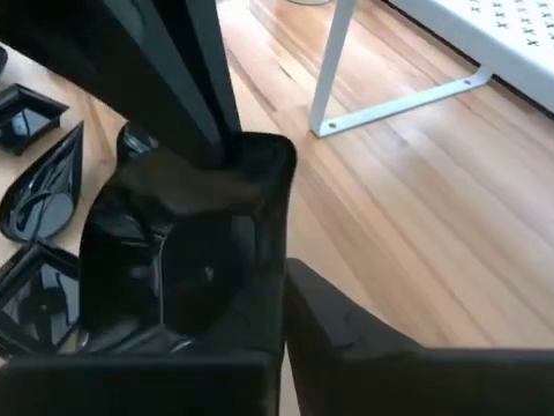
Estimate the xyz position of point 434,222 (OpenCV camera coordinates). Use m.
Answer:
(0.117, 0.011, 0.290)

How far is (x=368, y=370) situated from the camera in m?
0.051

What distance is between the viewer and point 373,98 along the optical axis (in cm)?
37.2

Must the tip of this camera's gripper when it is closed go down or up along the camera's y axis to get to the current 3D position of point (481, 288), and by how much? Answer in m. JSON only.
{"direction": "down", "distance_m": 0.034}

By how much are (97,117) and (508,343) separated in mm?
343

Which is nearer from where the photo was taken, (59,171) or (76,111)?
(59,171)

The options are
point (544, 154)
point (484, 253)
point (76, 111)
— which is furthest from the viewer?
point (544, 154)

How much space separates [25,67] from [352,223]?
1.096 feet

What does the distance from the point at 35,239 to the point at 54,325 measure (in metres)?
0.059

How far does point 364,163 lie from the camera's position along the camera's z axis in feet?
1.039

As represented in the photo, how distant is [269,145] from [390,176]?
0.220 meters

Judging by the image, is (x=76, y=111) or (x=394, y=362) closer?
(x=394, y=362)

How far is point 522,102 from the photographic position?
40.7 centimetres

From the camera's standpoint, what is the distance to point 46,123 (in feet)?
0.938

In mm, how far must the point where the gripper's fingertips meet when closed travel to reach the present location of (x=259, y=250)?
12

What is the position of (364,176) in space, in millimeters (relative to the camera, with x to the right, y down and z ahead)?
(69, -25, 308)

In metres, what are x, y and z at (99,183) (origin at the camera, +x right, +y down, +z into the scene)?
(-0.130, -0.018, 0.267)

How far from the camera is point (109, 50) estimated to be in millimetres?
94

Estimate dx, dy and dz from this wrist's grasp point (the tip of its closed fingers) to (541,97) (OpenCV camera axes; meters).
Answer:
(0.107, -0.065, 0.053)

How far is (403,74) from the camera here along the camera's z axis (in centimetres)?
40.4

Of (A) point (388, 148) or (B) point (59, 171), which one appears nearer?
(B) point (59, 171)

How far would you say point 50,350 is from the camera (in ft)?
0.627

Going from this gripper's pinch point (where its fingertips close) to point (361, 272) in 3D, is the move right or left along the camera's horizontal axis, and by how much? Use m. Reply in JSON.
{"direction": "right", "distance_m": 0.054}

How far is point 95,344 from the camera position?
11.9 centimetres

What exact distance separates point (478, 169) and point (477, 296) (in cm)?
12.5

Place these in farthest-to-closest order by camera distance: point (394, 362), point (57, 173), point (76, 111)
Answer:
point (76, 111) > point (57, 173) > point (394, 362)

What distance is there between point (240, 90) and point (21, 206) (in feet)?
0.692
